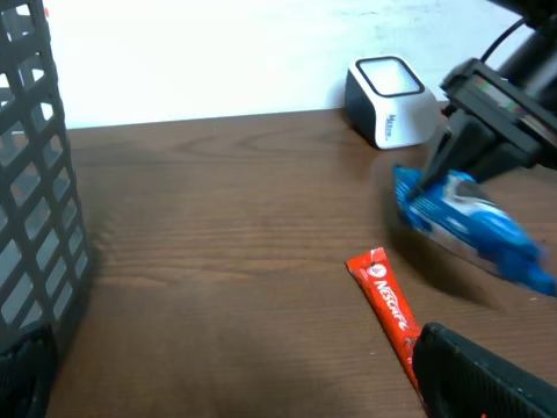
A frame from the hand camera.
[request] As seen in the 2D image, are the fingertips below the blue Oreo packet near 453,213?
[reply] Yes.
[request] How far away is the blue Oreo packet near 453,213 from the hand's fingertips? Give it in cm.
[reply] 23.1 centimetres.
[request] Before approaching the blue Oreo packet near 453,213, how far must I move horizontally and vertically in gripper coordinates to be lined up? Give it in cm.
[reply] Right by 15.5 centimetres and down by 4.5 centimetres.
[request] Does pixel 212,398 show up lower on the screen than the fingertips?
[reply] Yes.
